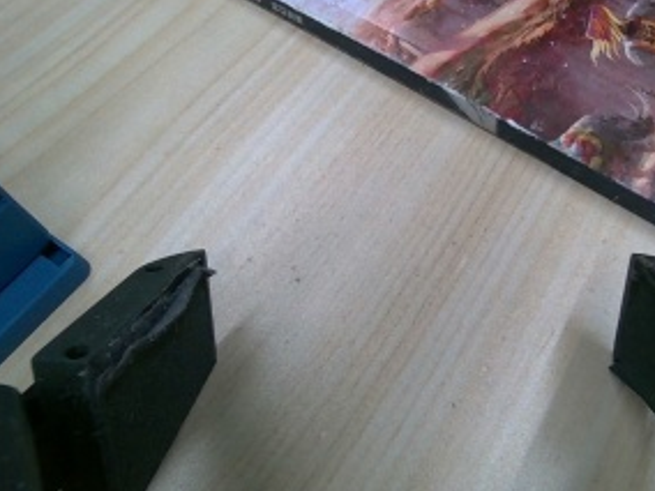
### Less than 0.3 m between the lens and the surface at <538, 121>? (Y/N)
Y

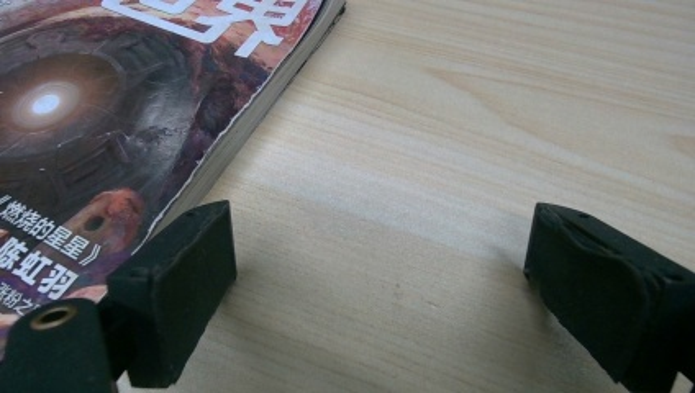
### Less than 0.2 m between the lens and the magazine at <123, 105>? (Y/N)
Y

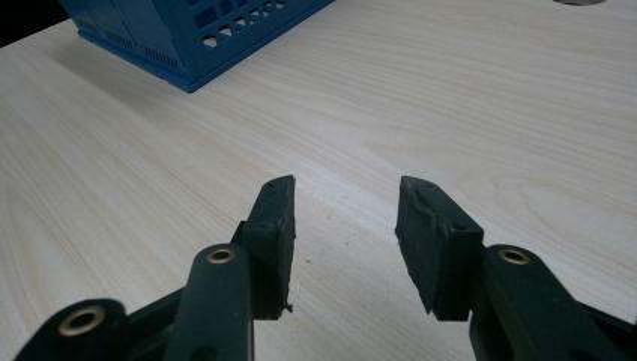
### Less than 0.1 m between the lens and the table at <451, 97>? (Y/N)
N

